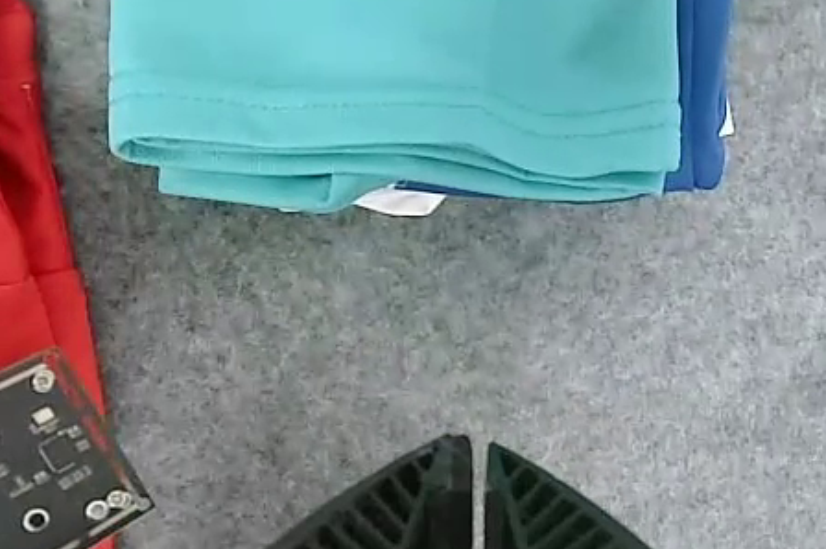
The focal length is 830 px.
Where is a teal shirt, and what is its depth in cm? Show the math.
Location: (404, 34)
Edges: (109, 49), (727, 49)
Size in the image = 727 − 109 = 618 px
True size ≈ 15.6 cm
Distance = focal length × true size / size in the image = 830 × 15.6 / 618 = 21.0 cm
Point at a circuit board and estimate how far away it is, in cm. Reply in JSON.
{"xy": [15, 494], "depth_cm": 17.5}
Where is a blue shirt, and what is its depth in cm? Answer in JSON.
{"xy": [714, 34], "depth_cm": 22.2}
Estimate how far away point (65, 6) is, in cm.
24.4
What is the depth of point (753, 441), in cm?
30.0
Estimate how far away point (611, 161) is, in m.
0.217
